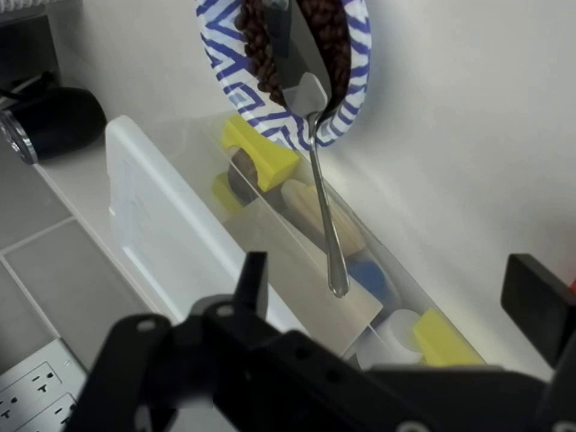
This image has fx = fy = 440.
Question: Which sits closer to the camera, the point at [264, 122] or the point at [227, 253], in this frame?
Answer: I'd say the point at [227, 253].

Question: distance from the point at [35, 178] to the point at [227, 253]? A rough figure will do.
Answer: Straight line: 507 millimetres.

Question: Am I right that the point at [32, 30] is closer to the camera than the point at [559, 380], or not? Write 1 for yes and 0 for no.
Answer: 0

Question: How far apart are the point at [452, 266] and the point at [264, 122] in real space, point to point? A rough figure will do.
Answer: I'd say 169 millimetres.

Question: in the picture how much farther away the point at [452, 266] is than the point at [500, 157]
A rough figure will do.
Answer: The point at [452, 266] sits 63 millimetres further back.

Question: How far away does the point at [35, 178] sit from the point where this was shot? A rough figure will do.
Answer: 643 millimetres or so.

